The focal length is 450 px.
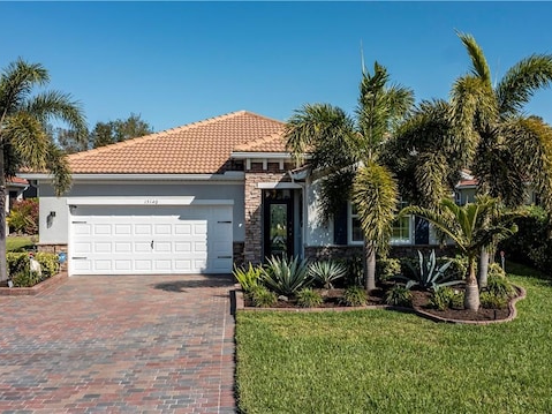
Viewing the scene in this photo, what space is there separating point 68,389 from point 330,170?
299 inches

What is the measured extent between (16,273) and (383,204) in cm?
1012

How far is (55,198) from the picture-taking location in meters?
14.4

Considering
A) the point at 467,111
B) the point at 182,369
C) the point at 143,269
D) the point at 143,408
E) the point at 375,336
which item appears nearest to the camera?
the point at 143,408

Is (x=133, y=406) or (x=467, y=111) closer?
(x=133, y=406)

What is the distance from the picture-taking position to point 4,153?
504 inches

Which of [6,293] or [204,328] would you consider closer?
[204,328]

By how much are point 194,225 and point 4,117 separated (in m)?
6.18

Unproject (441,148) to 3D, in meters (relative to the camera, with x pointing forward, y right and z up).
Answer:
(9.79, 3.60, 1.27)

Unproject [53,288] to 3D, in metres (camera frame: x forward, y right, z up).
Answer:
(12.42, -6.15, -2.26)

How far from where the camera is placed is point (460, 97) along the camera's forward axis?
9352 mm

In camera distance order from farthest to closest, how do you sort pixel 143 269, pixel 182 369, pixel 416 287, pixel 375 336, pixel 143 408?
pixel 143 269, pixel 416 287, pixel 375 336, pixel 182 369, pixel 143 408

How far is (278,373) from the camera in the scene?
20.3 feet

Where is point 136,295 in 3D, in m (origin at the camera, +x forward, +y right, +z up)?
(11.52, -3.57, -2.27)

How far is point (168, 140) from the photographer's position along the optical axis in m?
17.0

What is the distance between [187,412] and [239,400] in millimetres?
621

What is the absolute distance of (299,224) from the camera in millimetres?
14763

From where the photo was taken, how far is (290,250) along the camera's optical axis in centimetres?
1511

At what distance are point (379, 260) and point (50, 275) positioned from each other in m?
9.62

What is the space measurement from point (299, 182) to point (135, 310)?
6.17 m

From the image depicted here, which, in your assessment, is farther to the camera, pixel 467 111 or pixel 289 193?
pixel 289 193

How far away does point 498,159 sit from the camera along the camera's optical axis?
1019 cm

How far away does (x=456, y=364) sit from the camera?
6423 mm
